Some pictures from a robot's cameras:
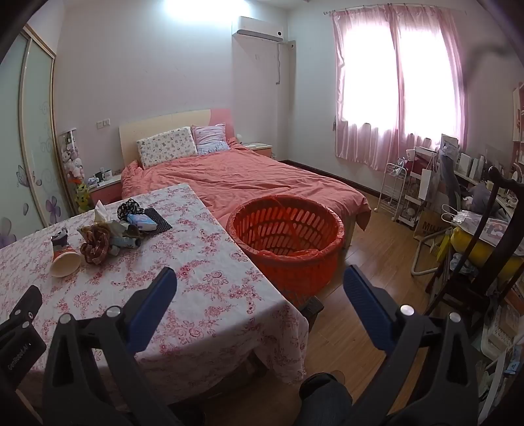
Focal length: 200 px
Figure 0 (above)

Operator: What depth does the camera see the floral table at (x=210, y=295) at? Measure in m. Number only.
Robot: 0.28
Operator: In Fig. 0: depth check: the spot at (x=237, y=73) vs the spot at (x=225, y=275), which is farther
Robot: spot at (x=237, y=73)
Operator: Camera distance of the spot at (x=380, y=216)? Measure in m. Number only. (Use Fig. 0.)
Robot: 1.92
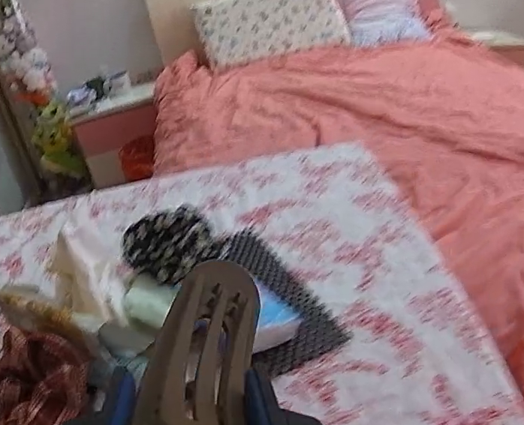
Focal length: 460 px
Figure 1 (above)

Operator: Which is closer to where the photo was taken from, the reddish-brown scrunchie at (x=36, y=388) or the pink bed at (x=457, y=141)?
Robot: reddish-brown scrunchie
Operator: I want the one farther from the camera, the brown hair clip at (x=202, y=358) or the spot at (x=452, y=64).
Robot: spot at (x=452, y=64)
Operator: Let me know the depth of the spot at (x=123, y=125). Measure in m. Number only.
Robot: 2.02
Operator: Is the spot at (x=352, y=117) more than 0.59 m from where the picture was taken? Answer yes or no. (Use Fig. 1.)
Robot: yes
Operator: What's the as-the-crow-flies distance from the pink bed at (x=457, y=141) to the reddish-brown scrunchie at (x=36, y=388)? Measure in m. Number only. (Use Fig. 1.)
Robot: 1.14
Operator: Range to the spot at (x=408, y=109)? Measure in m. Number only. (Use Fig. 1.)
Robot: 1.37
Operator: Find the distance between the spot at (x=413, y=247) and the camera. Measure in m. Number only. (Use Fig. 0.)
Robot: 1.41
